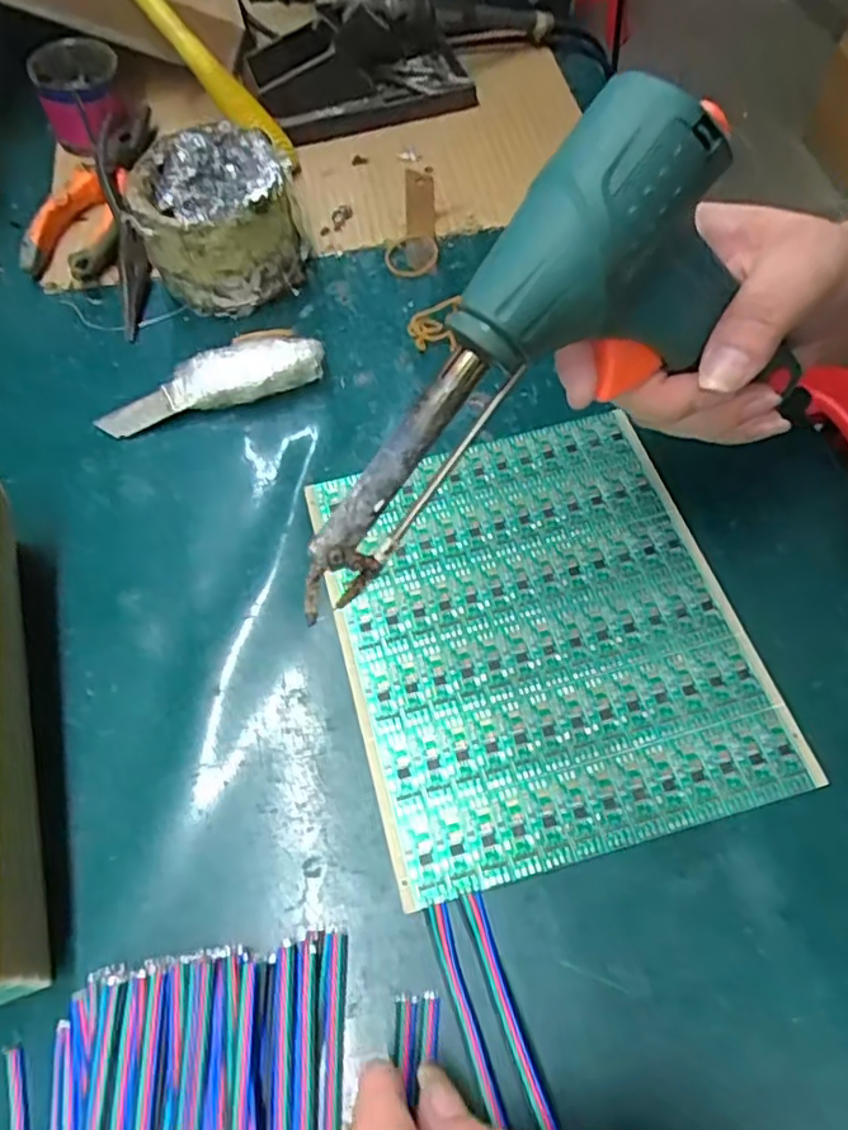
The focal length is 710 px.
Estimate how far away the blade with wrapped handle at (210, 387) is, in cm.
36.9
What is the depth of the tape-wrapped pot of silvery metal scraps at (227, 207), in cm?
39.2
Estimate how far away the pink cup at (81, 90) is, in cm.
46.0
